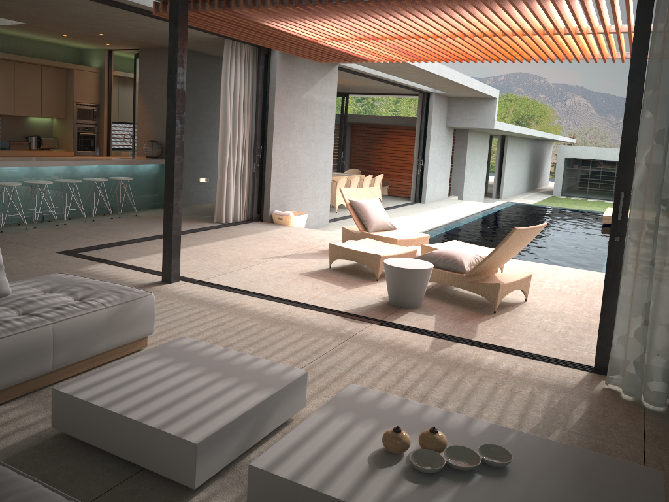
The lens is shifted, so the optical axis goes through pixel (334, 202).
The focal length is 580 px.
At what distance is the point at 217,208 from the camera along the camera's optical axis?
30.8 ft

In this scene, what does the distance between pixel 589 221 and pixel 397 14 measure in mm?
11693

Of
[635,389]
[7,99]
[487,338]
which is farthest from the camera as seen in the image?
[7,99]

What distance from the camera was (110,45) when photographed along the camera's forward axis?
10.9 meters

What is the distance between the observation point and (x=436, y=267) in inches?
232

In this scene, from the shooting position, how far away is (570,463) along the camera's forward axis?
2.39 metres

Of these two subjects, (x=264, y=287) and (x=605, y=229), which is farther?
(x=605, y=229)

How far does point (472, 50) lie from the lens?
7.63m

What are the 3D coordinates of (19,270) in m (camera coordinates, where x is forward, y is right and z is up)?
(5.78, -3.15, -0.68)

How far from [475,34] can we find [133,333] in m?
4.82

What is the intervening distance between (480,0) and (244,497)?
4.22 meters

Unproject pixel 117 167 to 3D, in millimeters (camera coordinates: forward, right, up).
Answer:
(9804, -3689, 592)

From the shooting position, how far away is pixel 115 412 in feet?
8.44

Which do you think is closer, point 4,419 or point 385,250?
point 4,419

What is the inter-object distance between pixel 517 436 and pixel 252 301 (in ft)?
10.1

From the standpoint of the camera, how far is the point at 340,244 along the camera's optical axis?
6826 mm

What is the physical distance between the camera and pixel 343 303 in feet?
17.7

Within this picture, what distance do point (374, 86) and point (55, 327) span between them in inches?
539

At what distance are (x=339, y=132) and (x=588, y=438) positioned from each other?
16571 mm

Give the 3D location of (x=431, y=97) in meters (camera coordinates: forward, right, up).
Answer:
(16.88, 2.84, 3.06)

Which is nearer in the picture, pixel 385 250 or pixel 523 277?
pixel 523 277

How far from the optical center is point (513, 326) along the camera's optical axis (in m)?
5.03

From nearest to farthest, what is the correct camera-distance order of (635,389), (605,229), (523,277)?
1. (635,389)
2. (523,277)
3. (605,229)
